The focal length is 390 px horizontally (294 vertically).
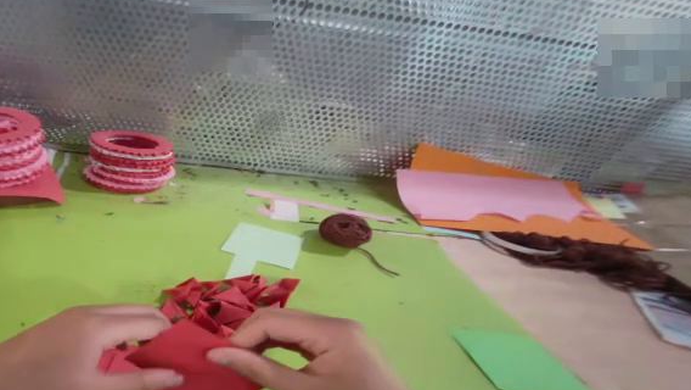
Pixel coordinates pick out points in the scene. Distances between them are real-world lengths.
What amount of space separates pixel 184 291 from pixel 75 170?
35.6cm

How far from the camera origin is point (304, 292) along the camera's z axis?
370 millimetres

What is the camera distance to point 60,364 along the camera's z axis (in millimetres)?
125

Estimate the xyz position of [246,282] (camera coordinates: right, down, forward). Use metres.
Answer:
(-0.074, 0.095, 0.325)

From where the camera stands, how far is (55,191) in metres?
0.379

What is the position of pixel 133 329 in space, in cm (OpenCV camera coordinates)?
(-9.2, 8.2, 15.6)

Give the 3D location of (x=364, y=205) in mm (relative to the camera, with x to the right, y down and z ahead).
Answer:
(27, 22, 669)

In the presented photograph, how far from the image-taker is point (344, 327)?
0.632 feet

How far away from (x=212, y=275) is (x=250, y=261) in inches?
2.14

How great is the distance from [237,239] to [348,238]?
0.119 metres

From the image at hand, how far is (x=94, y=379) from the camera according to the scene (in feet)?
0.436

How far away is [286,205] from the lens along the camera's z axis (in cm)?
56.6

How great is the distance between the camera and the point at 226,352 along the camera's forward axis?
171 mm

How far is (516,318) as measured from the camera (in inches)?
18.13

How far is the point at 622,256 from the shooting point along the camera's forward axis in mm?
696
